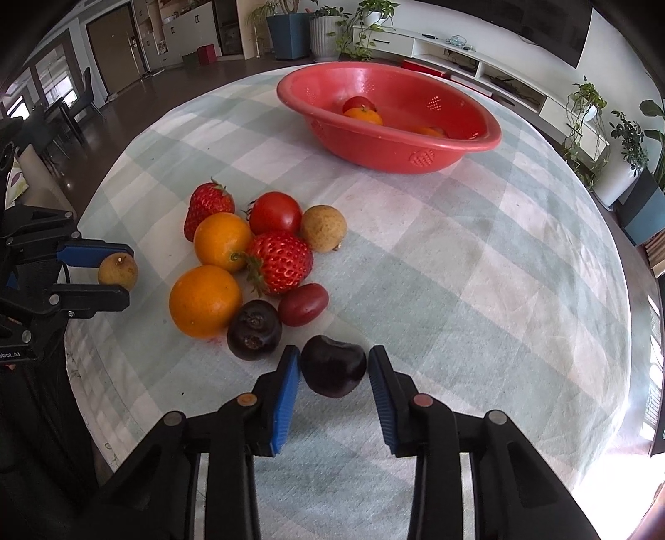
Query: How far from the surface at 513,377 is the surface at 506,406, in inches?
Result: 0.7 in
Query: I need to know: is the surface at 393,121 nearer the camera than the surface at 302,361 is?
Result: No
Query: how far apart the surface at 302,361 and the surface at 405,502
(in inches)
Result: 3.7 in
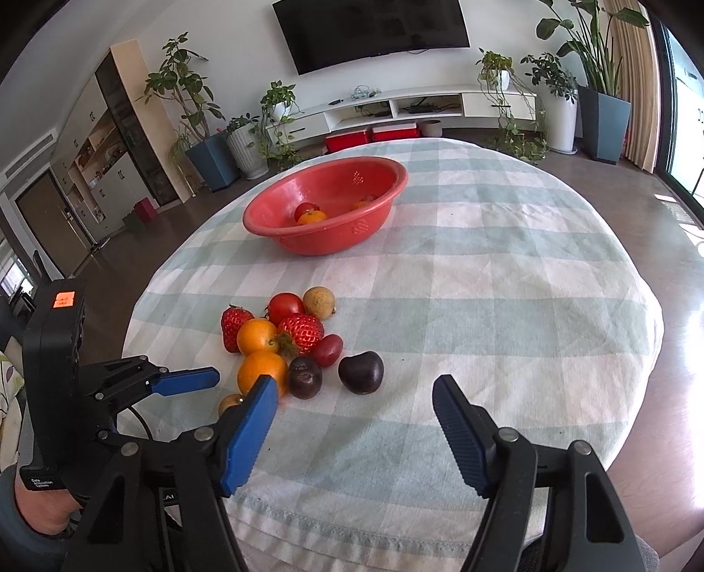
Query: How far from the surface at 304,141 is the surface at 358,357, in inches?
Result: 96.2 in
Query: I need to know: is the surface at 358,357 nearer the camera than the surface at 304,141 is?
Result: Yes
Query: how far apart the surface at 366,228 and the surface at 441,112
(in inches)
Result: 74.9 in
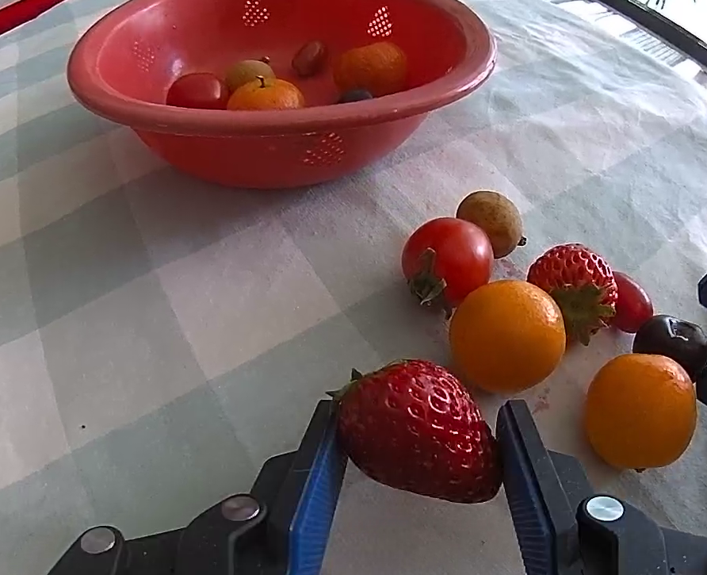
Query: How far from the surface at 209,290 is the surface at 160,125, in inches?
Result: 2.5 in
Query: I need to know: is the surface at 160,125 nearer the camera than the surface at 331,247 is?
Result: Yes
Query: how far apart the surface at 331,247 and the surface at 223,386
(in inches)
Result: 2.7 in
